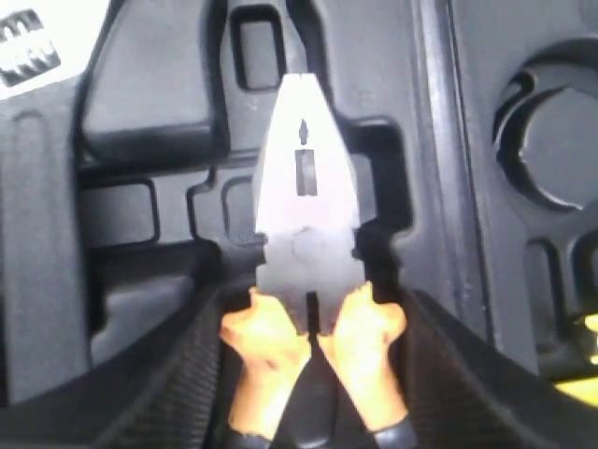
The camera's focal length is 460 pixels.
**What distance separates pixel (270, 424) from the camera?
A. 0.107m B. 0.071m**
A.

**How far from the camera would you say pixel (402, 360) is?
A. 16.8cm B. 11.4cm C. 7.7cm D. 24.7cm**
B.

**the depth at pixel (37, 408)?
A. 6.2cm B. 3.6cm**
A.

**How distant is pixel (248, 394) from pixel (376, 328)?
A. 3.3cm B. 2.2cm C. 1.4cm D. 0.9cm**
A.

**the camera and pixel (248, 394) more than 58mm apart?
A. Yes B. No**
A.

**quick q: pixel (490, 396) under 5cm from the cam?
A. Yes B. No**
B.

